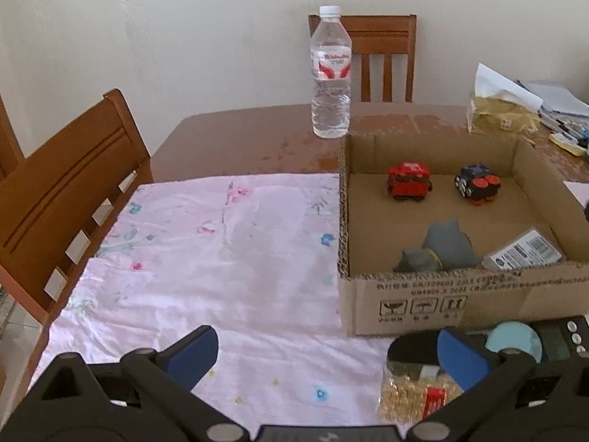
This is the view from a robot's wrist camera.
The real width of the red toy car located at (x=409, y=181) is roughly 50 mm.
Straight-line distance, the red toy car located at (x=409, y=181) to the cardboard box located at (x=380, y=301): 188 mm.
The depth of the red toy car located at (x=409, y=181) is 389 mm.
